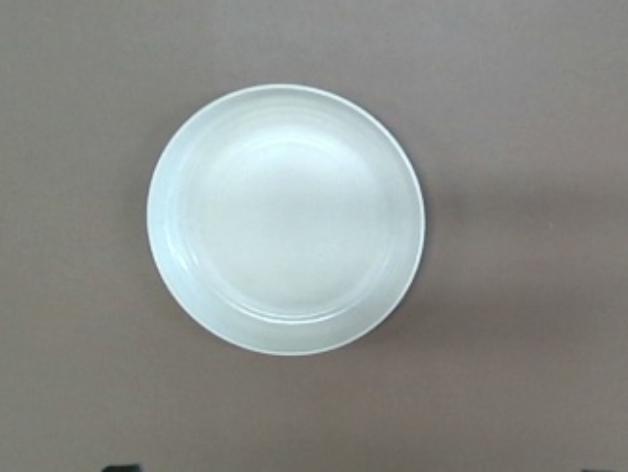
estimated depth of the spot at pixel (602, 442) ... 56.4 cm
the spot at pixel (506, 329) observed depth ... 55.6 cm
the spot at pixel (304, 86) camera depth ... 51.5 cm
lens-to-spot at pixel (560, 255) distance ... 53.8 cm
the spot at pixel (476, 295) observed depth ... 55.3 cm
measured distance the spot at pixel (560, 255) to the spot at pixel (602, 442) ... 15.8 cm
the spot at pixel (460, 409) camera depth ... 57.4 cm
